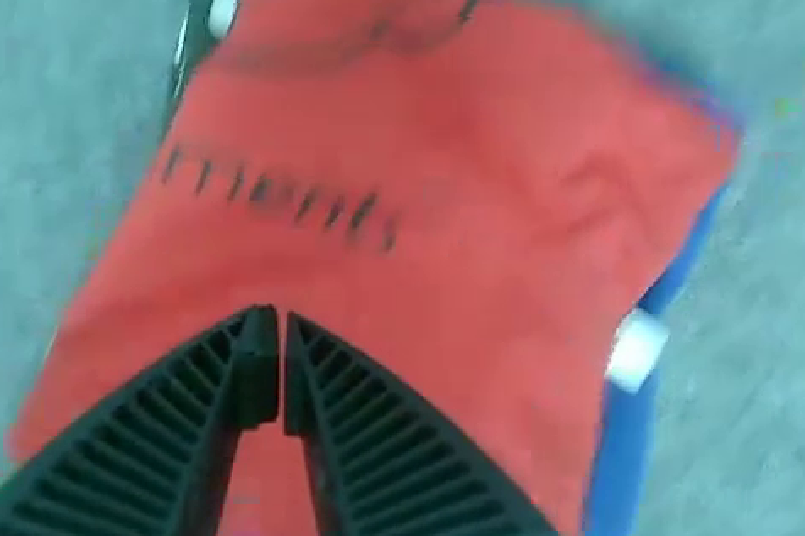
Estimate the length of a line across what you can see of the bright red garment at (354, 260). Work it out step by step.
Real size ≈ 13.3 cm
Opposite edges: (148, 175), (604, 364)
Apparent size = sqrt((604 - 148)^2 + (364 - 175)^2) = 494 px
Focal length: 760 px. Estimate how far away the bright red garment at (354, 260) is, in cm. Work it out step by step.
Depth = focal length * real size / apparent size = 760 * 13.3 / 494 = 20.5 cm
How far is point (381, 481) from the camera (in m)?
0.093
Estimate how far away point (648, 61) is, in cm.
25.9
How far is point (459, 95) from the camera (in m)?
0.209
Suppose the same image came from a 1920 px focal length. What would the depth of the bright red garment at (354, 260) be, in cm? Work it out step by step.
Depth = focal length * real size / apparent size = 1920 * 13.3 / 494 = 51.7 cm
